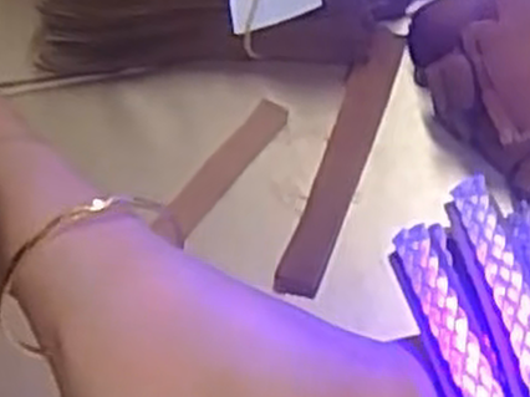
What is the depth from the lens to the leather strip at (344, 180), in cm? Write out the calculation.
Edge pixels: (391, 30), (292, 297)
True size parallel to the image plane ≈ 14.7 cm
Size in the image = sqrt((391 - 292)^2 + (297 - 30)^2) = 285 px
Focal length ≈ 990 px
Depth = focal length * true size / size in the image = 990 * 14.7 / 285 = 51.1 cm
